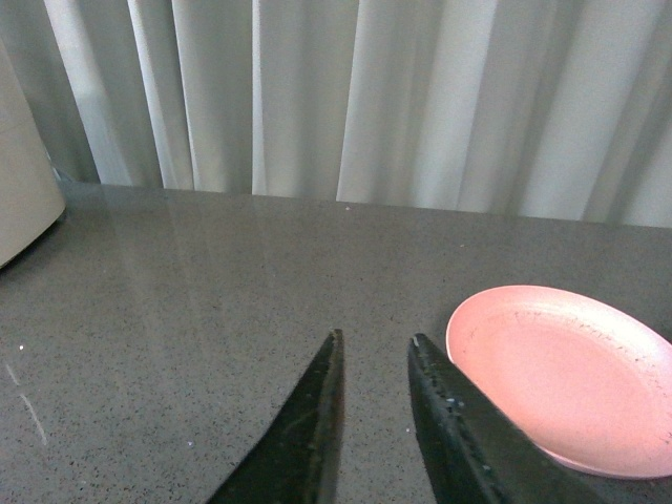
**Find out if the plate seen at 567,372 is farther than 9in from the camera**
yes

**How far is the point at 196,293 away from the point at 586,20? Round it.**
25in

**Need depth of the point at 561,294 from the camera. Round it.**
19in

**Looking at this photo, is the point at 425,371 farther from the camera than the point at 586,20?**
no

**Tell me the distance from the viewpoint to the point at 155,227. Round it.**
26in

**Say the depth of the point at 196,293. Round it.**
20in

**Which is further into the scene, the point at 184,396 or the point at 306,431?**
the point at 184,396

